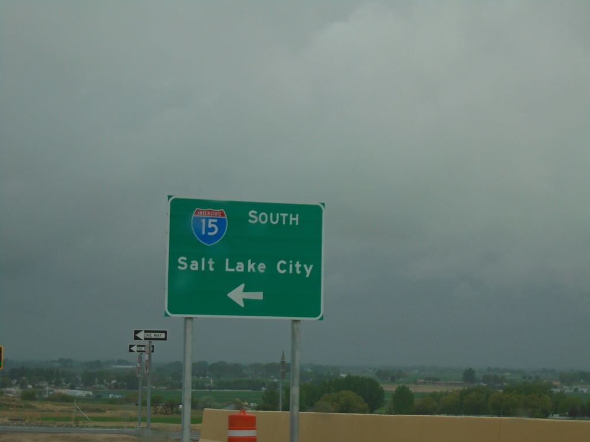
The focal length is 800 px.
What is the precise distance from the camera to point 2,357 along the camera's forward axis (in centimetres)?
3263

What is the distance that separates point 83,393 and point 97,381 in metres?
4.68

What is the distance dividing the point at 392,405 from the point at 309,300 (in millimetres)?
12553

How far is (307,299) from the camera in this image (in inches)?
469

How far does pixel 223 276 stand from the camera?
11.7 metres

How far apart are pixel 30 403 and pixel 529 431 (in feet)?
141

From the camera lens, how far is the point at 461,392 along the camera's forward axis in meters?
23.2

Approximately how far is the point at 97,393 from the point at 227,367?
101 feet

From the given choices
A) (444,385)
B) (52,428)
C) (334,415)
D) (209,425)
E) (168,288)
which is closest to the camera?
(168,288)

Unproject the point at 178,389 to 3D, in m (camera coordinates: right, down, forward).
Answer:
(-4.09, 5.91, 28.02)

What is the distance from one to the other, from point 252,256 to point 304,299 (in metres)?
1.01

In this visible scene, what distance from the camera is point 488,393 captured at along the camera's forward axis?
2219cm

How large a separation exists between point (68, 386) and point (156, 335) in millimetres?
31033

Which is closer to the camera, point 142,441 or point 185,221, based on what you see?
point 185,221

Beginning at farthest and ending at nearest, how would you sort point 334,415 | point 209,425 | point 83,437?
point 83,437
point 209,425
point 334,415

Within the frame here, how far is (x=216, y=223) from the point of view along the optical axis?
1174 cm

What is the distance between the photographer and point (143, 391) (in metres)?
53.6

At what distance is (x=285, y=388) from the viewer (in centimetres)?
3171

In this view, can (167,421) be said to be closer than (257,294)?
No

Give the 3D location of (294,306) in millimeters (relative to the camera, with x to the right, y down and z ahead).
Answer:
(-9, 1269, 11829)

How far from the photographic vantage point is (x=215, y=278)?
1163cm

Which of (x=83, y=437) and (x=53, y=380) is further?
(x=53, y=380)

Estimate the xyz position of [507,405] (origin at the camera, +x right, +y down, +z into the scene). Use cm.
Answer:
(527, 460, 1987)
